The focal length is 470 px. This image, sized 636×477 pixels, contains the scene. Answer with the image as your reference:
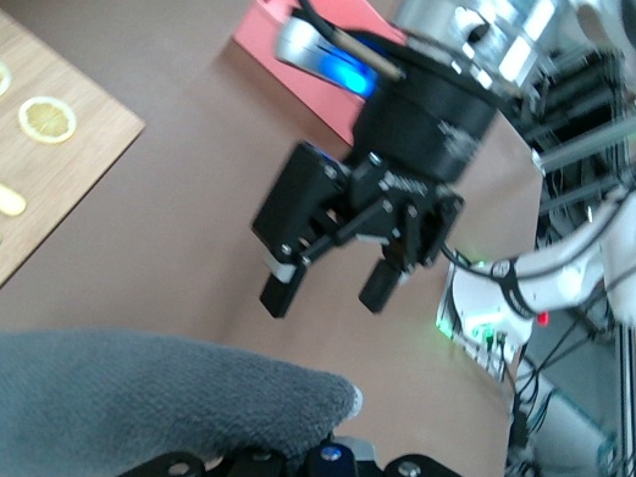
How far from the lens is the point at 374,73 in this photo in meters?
0.317

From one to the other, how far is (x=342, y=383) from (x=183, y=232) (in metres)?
0.557

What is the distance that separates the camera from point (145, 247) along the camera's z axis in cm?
62.6

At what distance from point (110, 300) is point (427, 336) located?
1.885 feet

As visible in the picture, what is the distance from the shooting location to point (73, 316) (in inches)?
21.67

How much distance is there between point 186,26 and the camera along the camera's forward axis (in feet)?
2.586

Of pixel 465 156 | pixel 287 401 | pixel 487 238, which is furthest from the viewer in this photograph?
pixel 487 238

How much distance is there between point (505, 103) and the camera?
0.313 metres

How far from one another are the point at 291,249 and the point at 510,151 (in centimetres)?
128.3

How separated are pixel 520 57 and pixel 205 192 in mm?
511

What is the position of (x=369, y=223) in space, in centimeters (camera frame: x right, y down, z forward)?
(3.6, -1.0, 33.2)

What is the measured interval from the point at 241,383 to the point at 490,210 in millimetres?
1192

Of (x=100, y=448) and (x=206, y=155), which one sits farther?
(x=206, y=155)

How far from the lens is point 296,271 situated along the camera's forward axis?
347mm

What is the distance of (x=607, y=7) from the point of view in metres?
0.284

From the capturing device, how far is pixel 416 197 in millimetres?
340

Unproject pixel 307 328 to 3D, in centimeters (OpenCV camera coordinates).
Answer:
(-1.7, 14.0, 73.8)

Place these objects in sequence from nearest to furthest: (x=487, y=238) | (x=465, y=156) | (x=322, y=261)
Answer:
(x=465, y=156), (x=322, y=261), (x=487, y=238)

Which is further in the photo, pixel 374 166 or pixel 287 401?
pixel 374 166

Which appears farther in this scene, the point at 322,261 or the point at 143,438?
the point at 322,261

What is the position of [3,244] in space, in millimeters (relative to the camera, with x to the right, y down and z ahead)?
(-344, 7, 528)

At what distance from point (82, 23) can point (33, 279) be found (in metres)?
0.377

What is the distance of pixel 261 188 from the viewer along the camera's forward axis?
2.543ft
